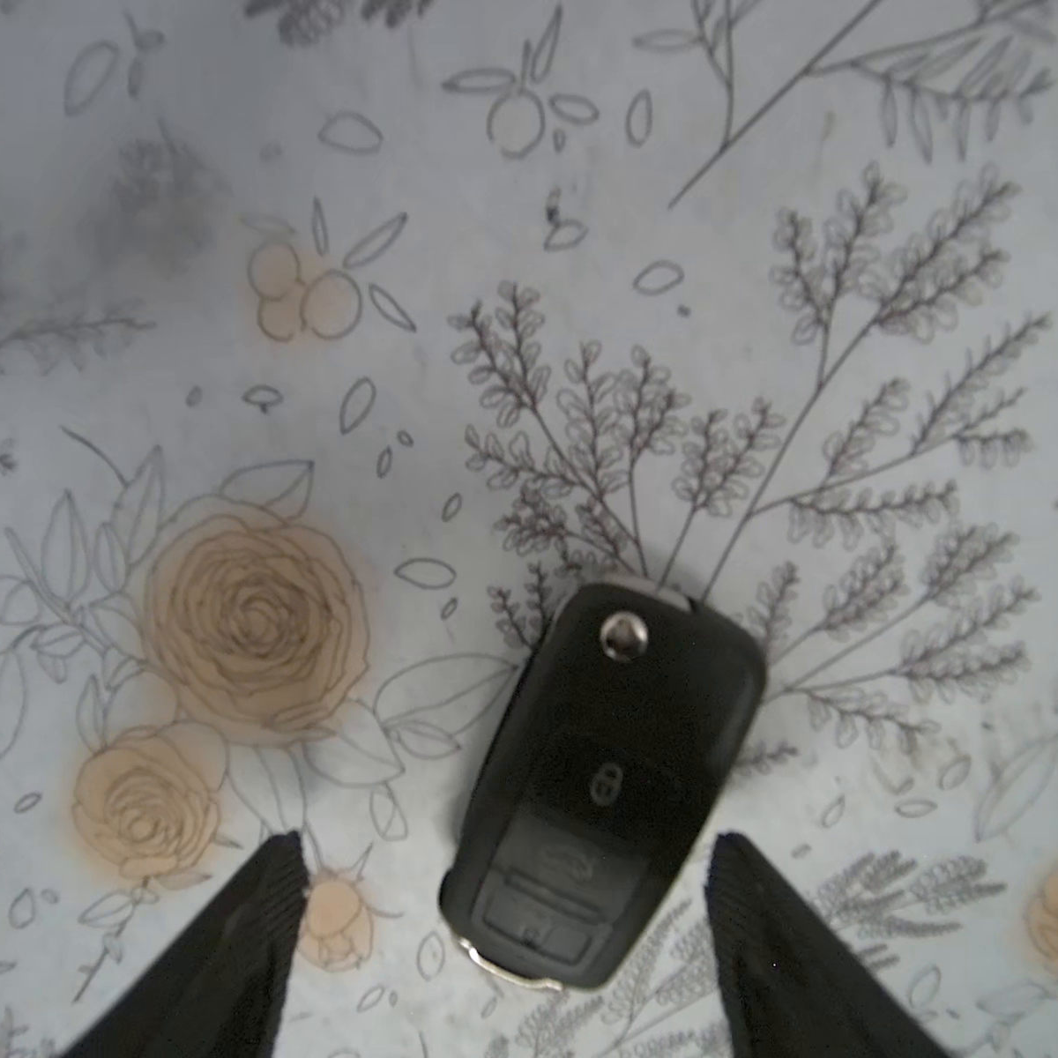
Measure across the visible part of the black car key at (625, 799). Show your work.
Physical size ≈ 3.3 cm
Endpoints: (493, 741), (699, 832)
Size in the image = √((699 - 493)² + (832 - 741)²) = 225 px
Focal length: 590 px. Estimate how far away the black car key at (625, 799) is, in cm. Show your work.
Depth = focal length × physical size / size in the image = 590 × 3.3 / 225 = 8.7 cm
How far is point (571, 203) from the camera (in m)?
0.088
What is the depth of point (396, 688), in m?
0.103
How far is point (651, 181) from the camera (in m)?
0.087
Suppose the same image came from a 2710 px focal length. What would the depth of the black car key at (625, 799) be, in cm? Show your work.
Depth = focal length × physical size / size in the image = 2710 × 3.3 / 225 = 39.7 cm
